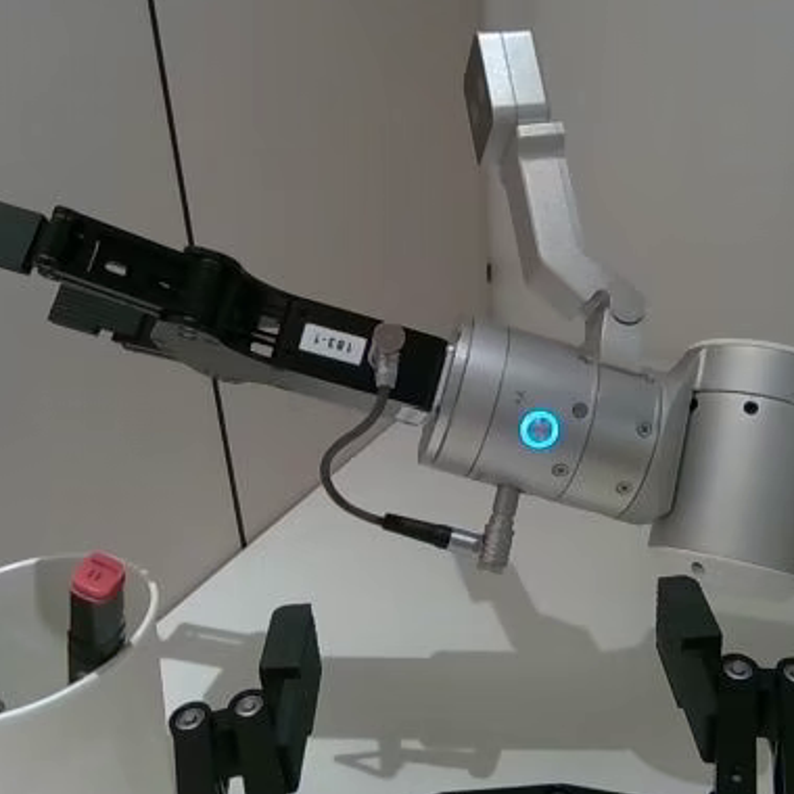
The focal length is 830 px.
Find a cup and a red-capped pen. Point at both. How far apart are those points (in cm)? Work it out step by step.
Cup: pixel (15, 765), depth ≈ 24.2 cm
Red-capped pen: pixel (95, 602), depth ≈ 23.6 cm
Offset in the image plane ≈ 5.7 cm
Depth offset = 24.2 − 23.6 = 0.6 cm
Straight-line distance = √(offset in the image plane² + depth offset²) = √(5.7² + 0.6²) = 5.7 cm
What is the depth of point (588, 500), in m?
0.289
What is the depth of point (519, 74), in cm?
31.7
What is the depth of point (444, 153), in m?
0.697
